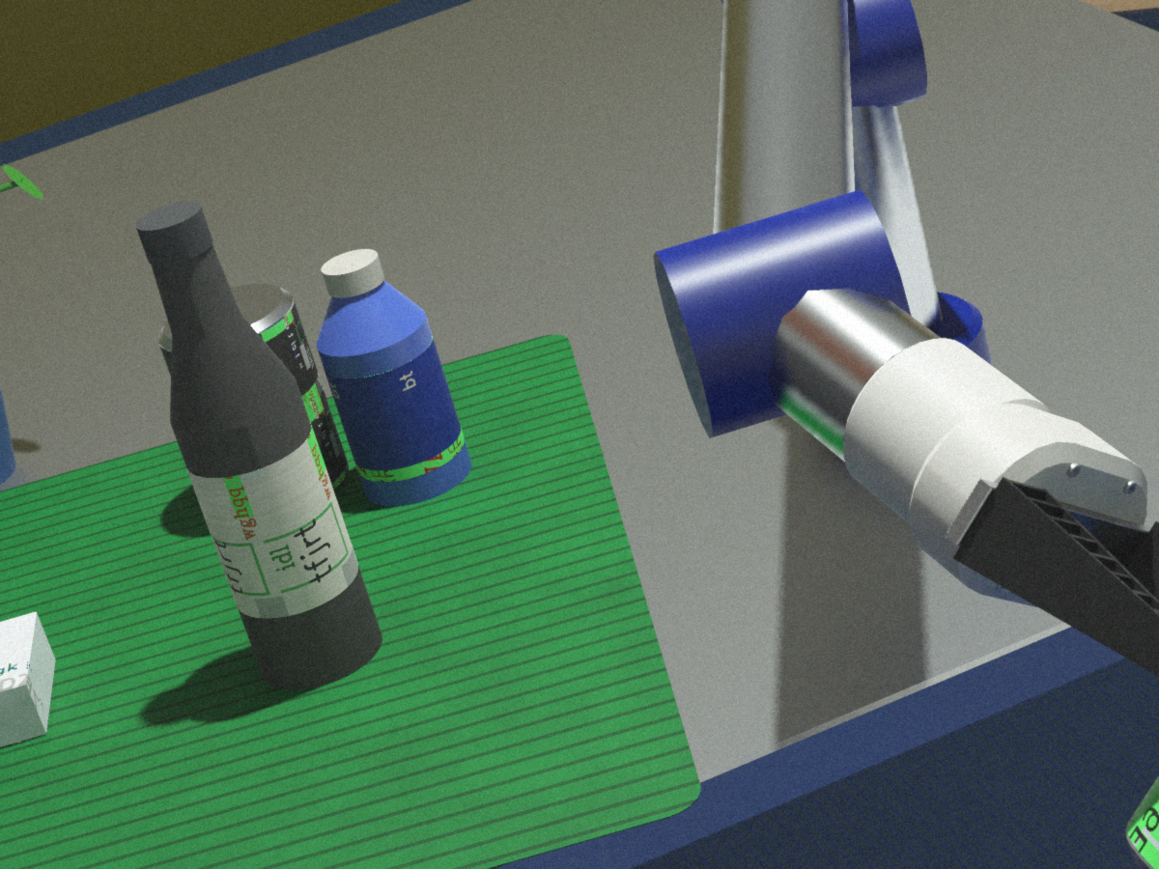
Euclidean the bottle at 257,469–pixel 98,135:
1.0 m
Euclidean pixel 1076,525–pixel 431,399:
0.6 m
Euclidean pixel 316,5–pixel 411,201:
3.1 m
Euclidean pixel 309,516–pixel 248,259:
0.6 m
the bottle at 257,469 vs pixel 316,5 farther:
pixel 316,5
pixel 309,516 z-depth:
1.2 m
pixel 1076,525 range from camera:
0.8 m
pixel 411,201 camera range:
1.8 m
